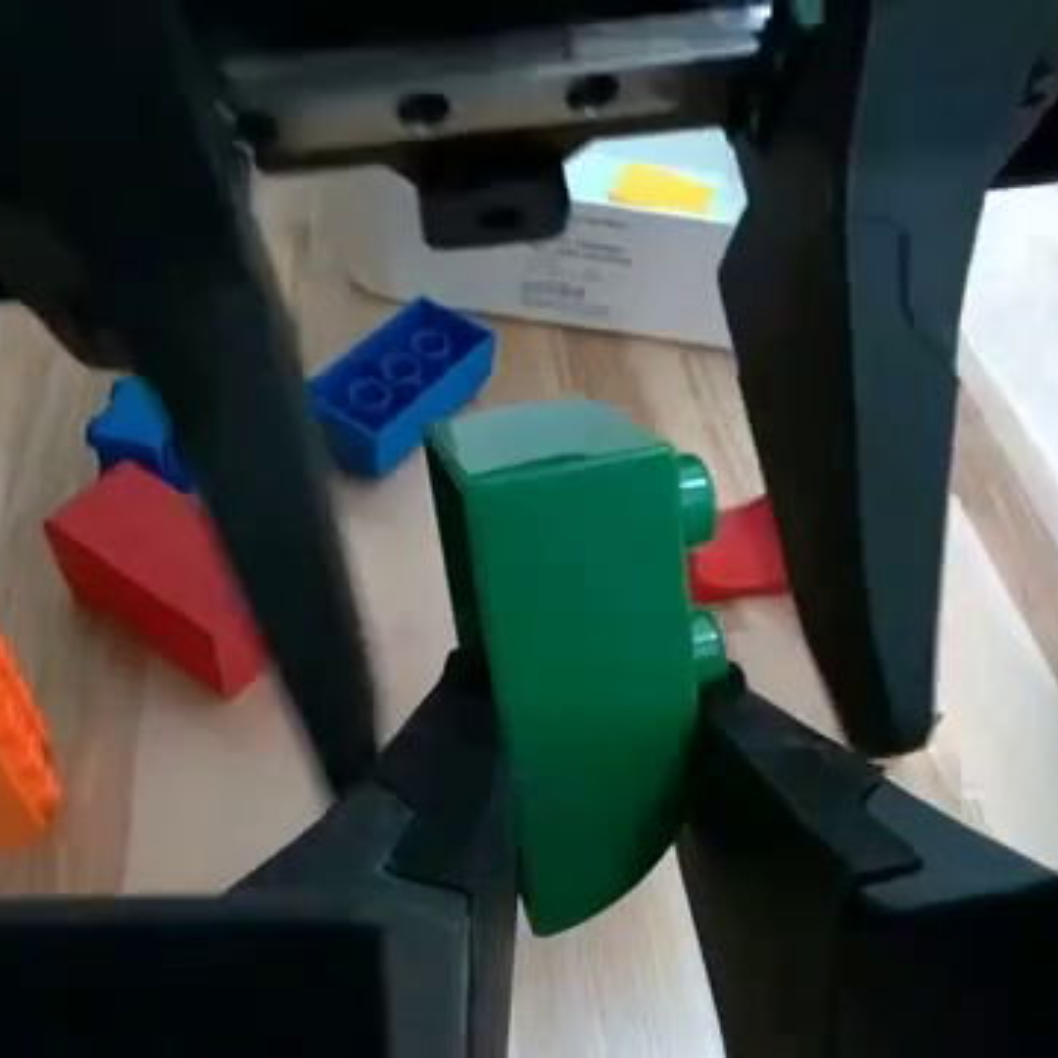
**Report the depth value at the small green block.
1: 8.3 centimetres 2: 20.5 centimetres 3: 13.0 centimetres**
1

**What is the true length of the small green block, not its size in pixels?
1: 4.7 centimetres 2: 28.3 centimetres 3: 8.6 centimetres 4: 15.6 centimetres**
1

